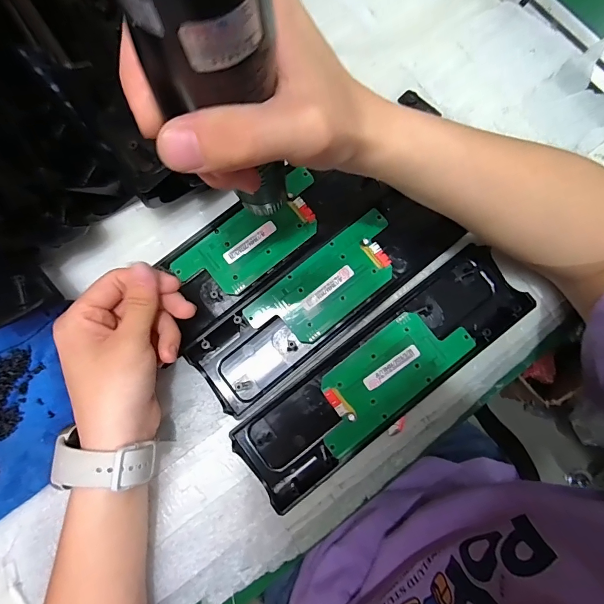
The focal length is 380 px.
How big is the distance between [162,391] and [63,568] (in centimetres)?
11.9

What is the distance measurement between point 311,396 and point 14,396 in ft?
0.76

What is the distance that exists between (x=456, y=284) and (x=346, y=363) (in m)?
0.11

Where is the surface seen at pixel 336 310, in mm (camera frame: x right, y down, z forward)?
(27, 7, 303)

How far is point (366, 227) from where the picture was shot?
0.31m

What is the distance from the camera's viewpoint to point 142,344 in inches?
9.34

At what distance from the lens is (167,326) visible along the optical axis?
10.42 inches

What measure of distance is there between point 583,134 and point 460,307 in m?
0.20

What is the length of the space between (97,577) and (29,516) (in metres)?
0.12

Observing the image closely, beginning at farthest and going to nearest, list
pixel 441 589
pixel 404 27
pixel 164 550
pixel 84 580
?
pixel 404 27 > pixel 164 550 > pixel 441 589 > pixel 84 580

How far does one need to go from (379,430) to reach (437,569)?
97 millimetres

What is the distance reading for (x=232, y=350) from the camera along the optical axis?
0.30 metres

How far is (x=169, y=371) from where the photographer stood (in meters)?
0.30

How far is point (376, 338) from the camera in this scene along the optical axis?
11.68 inches

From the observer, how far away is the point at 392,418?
28.9cm

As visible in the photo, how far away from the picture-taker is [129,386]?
0.23 meters

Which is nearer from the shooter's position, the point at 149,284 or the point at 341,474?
the point at 149,284

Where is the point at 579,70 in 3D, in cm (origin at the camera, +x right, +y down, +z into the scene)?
(25.5, -21.3, 34.9)

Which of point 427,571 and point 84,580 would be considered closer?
point 84,580

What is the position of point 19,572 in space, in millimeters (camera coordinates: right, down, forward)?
(-208, 200, 280)

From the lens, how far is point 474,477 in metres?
0.39

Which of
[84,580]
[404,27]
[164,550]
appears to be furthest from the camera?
[404,27]

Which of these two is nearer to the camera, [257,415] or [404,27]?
[257,415]
